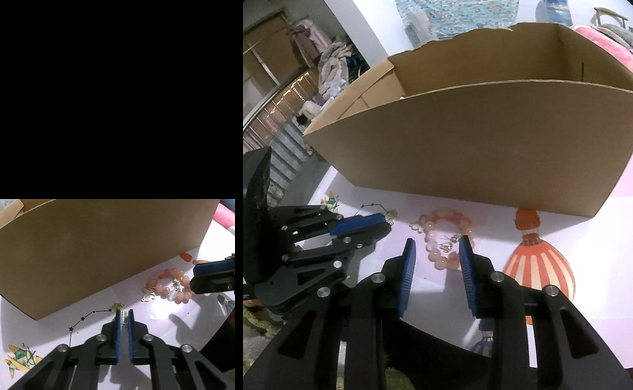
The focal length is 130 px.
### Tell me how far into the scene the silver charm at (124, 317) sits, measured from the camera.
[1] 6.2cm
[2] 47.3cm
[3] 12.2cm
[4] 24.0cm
[3]

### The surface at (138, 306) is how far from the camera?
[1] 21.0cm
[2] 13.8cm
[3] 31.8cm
[2]

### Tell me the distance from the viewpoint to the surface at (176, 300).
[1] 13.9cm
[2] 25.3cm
[1]

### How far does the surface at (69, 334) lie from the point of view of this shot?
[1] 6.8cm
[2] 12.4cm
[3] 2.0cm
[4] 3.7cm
[2]

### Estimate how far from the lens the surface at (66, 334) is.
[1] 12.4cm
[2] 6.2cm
[1]

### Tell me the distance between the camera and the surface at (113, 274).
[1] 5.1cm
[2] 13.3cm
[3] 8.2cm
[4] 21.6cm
[2]

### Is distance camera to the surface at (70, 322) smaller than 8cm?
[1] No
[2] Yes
[1]

